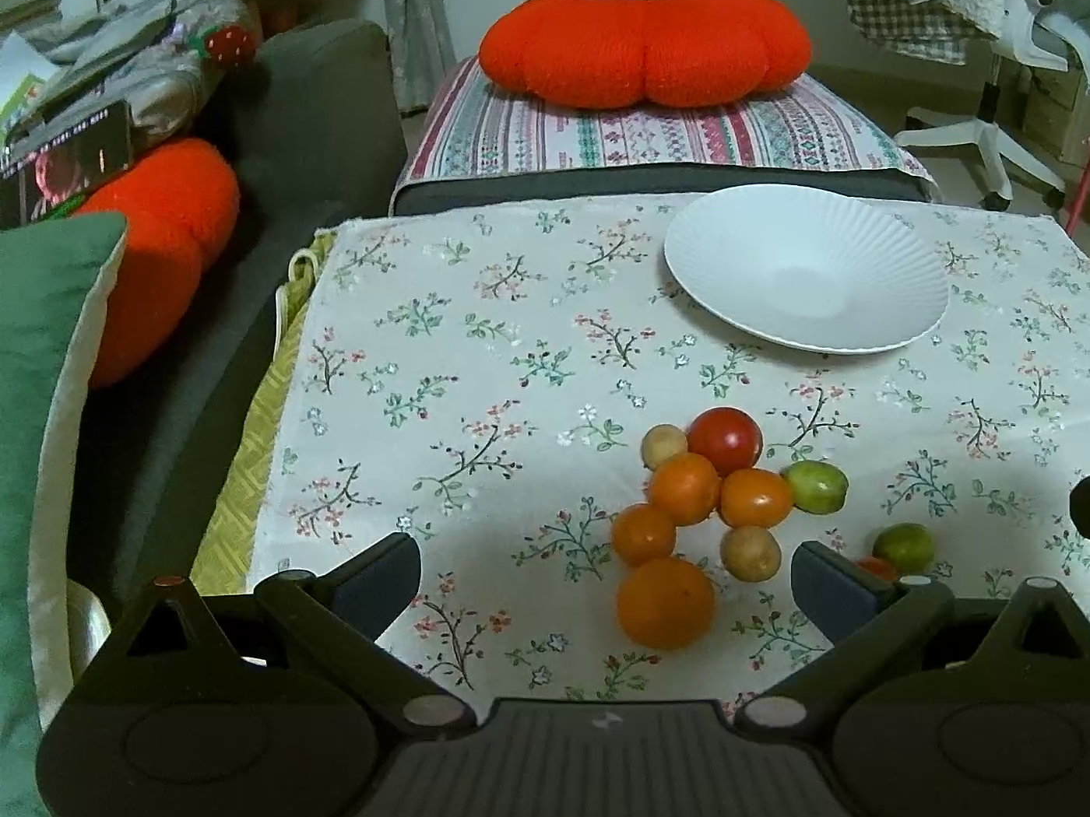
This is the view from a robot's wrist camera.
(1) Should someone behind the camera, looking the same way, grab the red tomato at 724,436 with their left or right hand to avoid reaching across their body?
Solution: right
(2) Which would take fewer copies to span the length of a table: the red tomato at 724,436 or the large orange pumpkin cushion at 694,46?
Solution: the large orange pumpkin cushion
